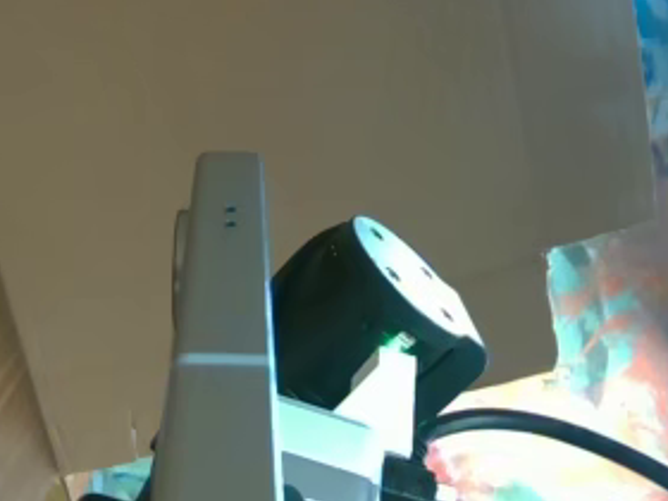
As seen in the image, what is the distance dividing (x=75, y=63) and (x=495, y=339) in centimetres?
59.7

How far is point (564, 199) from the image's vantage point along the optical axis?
0.941 meters

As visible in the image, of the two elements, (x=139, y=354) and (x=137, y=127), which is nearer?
(x=137, y=127)

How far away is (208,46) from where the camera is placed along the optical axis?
0.863m

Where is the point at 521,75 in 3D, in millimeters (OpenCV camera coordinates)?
(206, -197, 902)

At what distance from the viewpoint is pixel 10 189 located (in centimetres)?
88.6

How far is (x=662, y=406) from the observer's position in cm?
249.6

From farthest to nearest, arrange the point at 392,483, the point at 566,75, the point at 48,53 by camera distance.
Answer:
the point at 566,75 > the point at 48,53 > the point at 392,483

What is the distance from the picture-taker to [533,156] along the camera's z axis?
3.034 ft

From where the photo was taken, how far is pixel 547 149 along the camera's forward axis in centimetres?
92.5

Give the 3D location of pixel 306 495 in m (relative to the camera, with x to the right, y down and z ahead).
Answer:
(-0.006, 0.052, 0.166)

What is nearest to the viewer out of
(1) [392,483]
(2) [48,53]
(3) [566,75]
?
(1) [392,483]

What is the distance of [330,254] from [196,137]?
0.655m

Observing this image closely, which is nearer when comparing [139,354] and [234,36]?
[234,36]

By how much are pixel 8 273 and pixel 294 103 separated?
405 millimetres

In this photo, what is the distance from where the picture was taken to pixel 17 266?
0.908 m

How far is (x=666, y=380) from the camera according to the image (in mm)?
2475

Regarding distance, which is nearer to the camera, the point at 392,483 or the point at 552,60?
the point at 392,483

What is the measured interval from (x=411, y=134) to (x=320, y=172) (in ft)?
0.366

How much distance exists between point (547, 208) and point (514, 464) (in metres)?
1.902

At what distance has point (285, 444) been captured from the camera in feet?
0.536

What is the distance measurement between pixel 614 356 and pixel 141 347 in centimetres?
185.5

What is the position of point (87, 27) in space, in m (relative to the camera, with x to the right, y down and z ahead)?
(-0.281, -0.254, 0.848)
